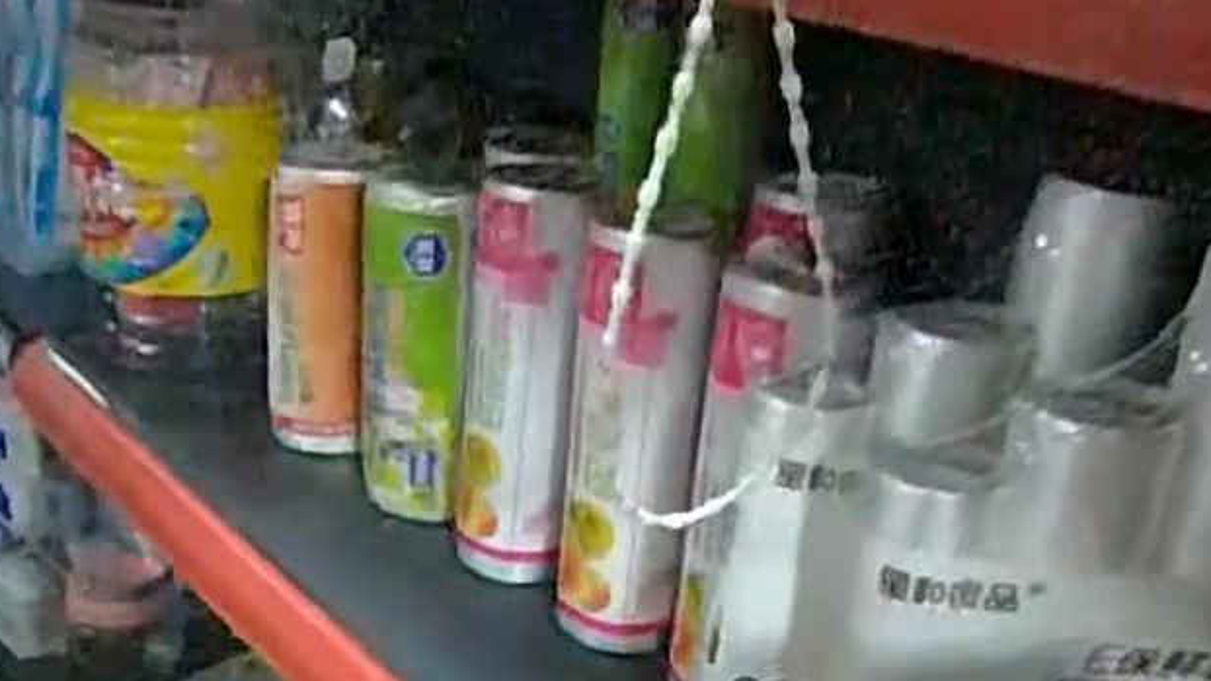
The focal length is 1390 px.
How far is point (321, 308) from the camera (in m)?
0.791
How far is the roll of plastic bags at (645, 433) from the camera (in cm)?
62.1
